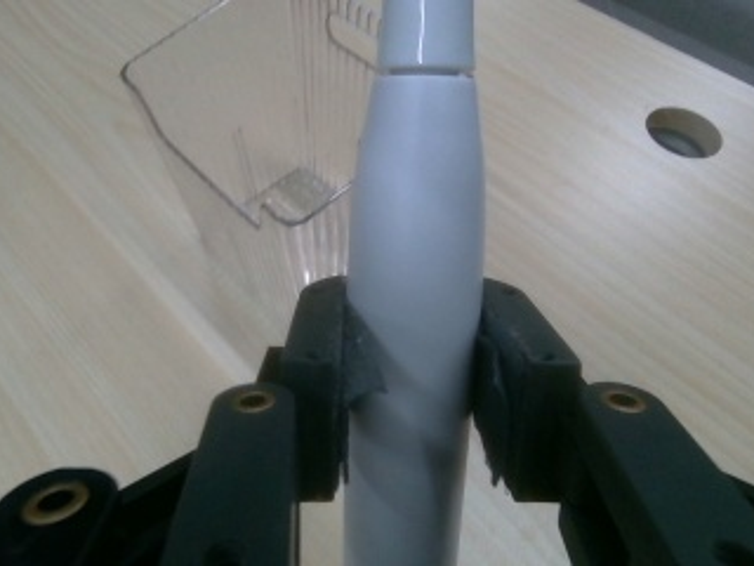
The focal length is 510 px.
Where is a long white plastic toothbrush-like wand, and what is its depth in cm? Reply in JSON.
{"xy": [418, 213], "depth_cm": 8.3}
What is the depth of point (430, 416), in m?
0.09
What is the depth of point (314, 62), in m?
0.24
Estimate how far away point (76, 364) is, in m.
0.25
